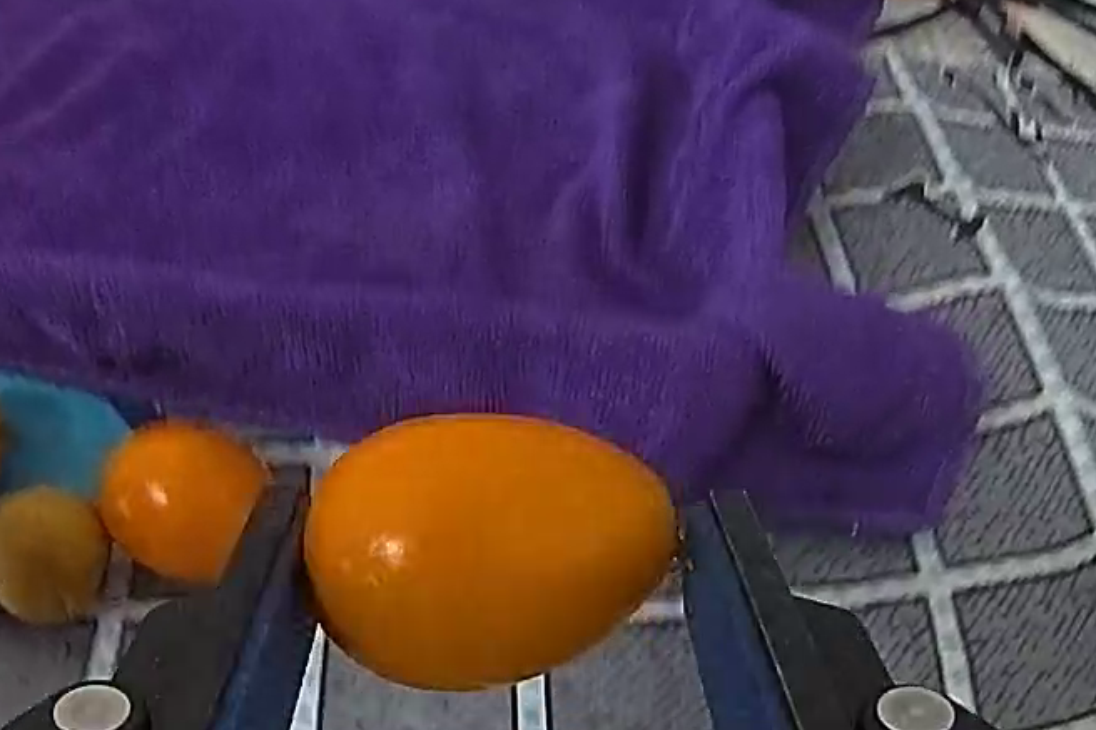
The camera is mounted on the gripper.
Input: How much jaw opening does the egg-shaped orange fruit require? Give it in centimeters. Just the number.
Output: 4.0
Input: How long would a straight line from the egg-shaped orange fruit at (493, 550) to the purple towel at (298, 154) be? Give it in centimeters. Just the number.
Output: 19.9
